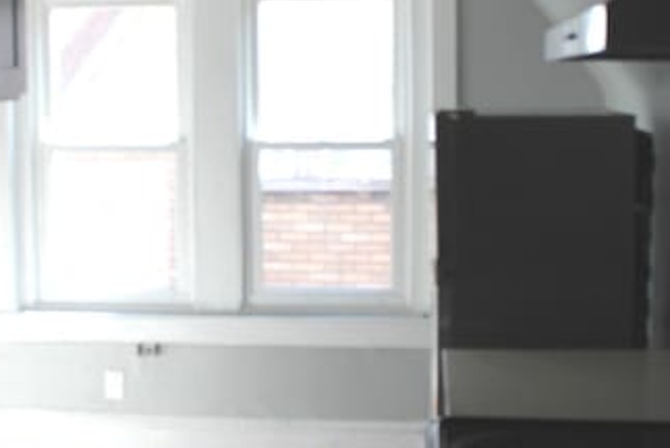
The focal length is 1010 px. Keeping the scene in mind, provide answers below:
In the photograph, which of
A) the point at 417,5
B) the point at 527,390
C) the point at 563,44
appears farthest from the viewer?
the point at 417,5

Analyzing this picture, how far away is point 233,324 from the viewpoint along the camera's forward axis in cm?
412

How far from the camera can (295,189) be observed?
164 inches

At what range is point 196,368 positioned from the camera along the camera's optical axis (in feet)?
13.7

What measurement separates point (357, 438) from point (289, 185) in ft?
3.45

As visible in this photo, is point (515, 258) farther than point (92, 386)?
No

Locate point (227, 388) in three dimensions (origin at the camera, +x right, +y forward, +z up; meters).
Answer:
(-0.44, 4.18, -0.67)

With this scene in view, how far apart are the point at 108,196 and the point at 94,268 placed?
322 millimetres

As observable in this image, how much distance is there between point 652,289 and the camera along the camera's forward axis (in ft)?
8.99

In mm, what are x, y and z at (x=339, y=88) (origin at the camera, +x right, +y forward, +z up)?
(16, 4107, 554)

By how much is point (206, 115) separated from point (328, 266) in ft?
2.63

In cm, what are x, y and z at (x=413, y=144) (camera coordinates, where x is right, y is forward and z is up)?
(31, 407, 32)

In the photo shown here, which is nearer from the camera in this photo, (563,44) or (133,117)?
(563,44)

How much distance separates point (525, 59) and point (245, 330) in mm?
1543

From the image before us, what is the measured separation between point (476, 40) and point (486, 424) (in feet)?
7.10

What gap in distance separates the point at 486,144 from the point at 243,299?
1966 mm

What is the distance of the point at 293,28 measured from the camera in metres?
4.07

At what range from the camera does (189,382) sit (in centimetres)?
418

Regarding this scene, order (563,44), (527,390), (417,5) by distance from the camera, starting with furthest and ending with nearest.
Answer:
1. (417,5)
2. (527,390)
3. (563,44)

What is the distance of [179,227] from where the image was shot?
4.22m

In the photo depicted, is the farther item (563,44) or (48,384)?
(48,384)

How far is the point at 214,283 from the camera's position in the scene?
163 inches

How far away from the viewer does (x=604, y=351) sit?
7.37 feet
